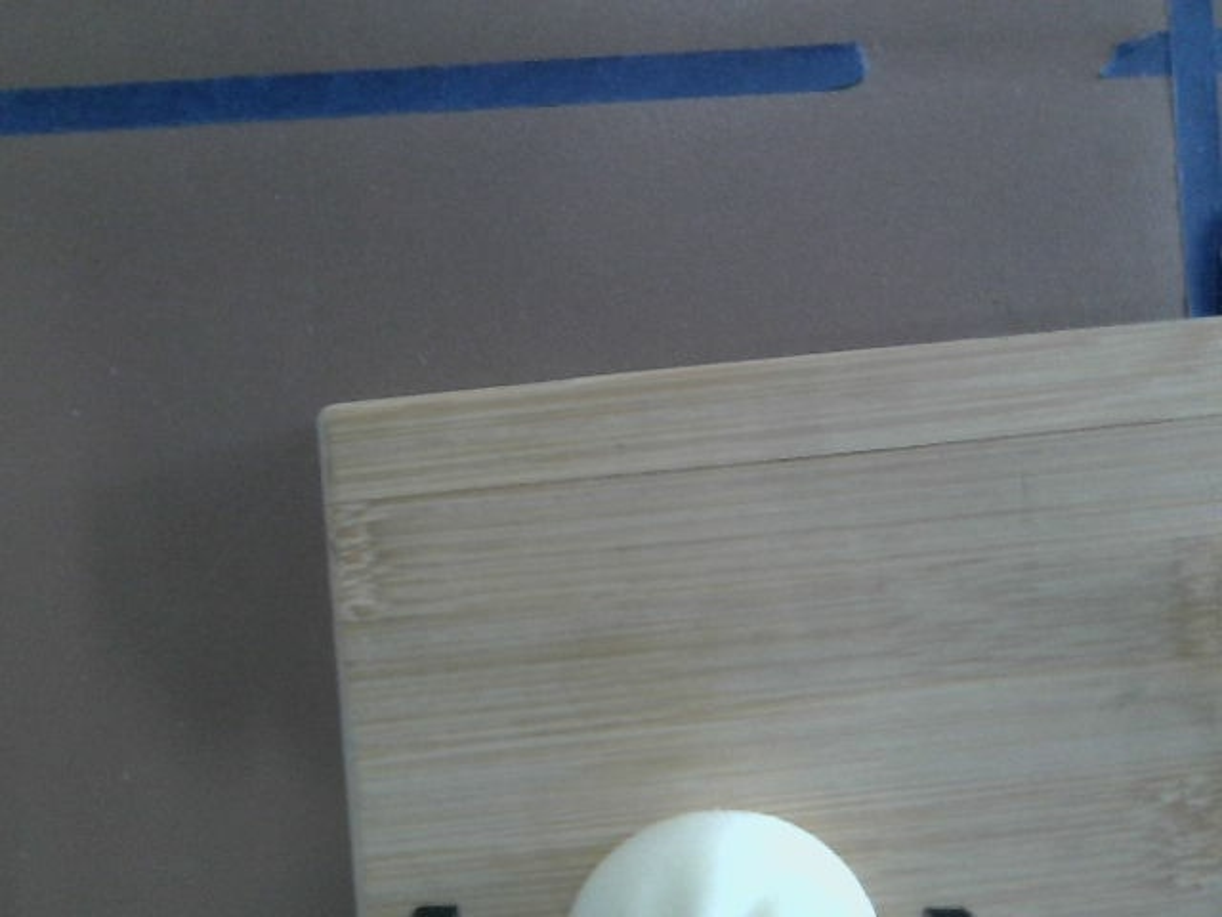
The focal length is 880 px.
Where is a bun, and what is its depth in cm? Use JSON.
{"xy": [724, 870], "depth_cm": 14.4}
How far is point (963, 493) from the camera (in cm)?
17.1
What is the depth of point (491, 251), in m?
0.189
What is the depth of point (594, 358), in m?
0.188
